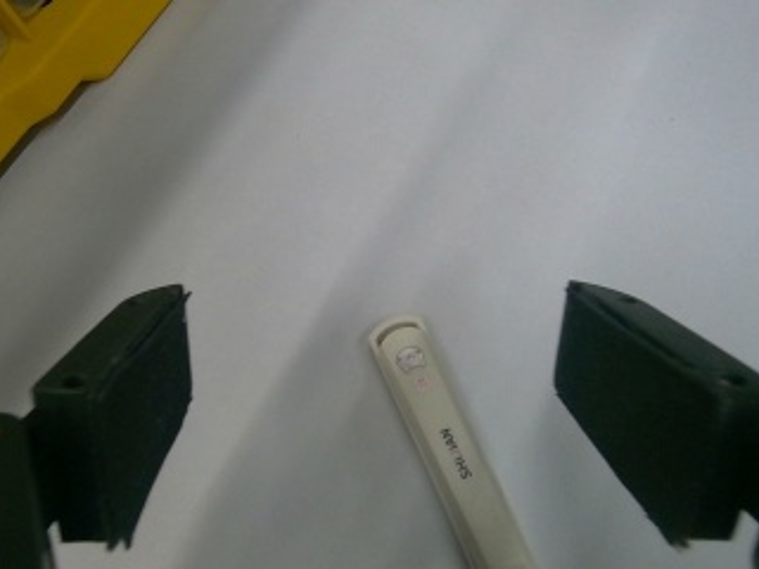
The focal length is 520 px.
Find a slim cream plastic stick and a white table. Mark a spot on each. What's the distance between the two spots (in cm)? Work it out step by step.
Slim cream plastic stick: at (447, 451), depth ≈ 12.5 cm
White table: at (530, 143), depth ≈ 15.7 cm
Difference in the image plane ≈ 9.0 cm
Depth difference = 15.7 - 12.5 = 3.2 cm
Distance = √(difference in the image plane² + depth difference²) = √(9.0² + 3.2²) = 9.6 cm
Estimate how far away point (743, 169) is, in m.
0.144
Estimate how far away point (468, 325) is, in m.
0.140
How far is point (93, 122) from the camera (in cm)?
18.4
